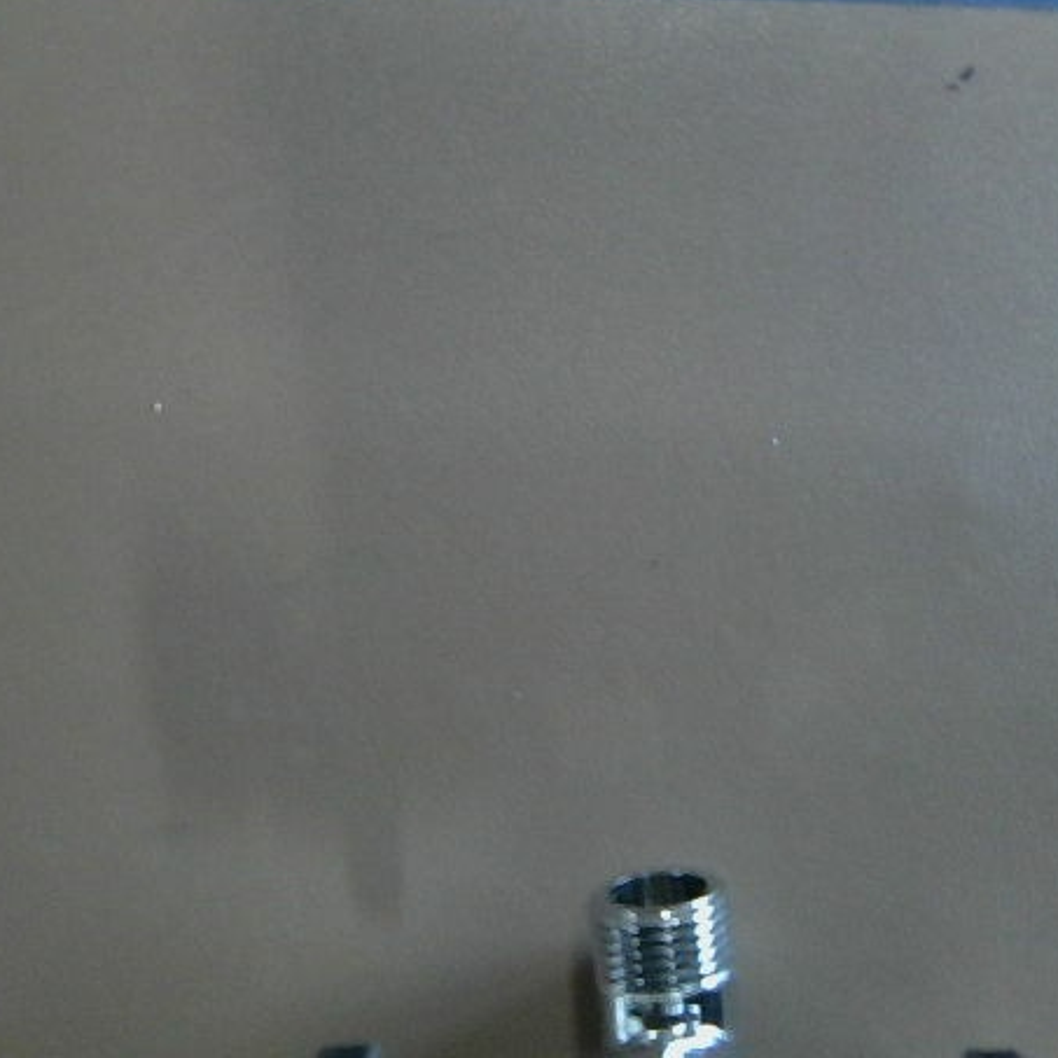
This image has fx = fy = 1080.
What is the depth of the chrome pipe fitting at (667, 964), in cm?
15.4
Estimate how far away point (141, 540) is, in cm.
18.6
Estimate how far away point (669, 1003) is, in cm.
15.1
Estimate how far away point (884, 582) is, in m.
0.184
